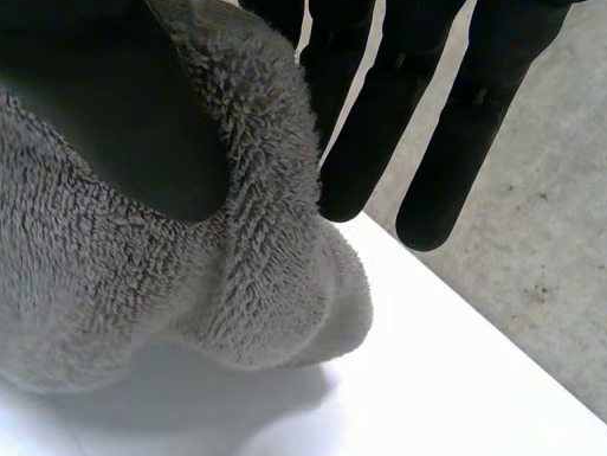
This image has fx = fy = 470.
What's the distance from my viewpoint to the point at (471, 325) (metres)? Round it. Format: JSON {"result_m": 0.60}
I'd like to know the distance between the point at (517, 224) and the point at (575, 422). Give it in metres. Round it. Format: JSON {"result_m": 0.24}
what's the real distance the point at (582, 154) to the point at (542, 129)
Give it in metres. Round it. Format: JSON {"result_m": 0.05}
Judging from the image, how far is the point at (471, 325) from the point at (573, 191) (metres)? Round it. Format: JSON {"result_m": 0.20}
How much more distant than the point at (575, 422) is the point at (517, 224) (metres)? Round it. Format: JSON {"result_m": 0.08}
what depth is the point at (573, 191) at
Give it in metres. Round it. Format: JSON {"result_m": 0.57}
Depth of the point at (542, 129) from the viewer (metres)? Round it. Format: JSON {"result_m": 0.59}
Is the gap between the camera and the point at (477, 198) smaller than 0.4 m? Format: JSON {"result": false}
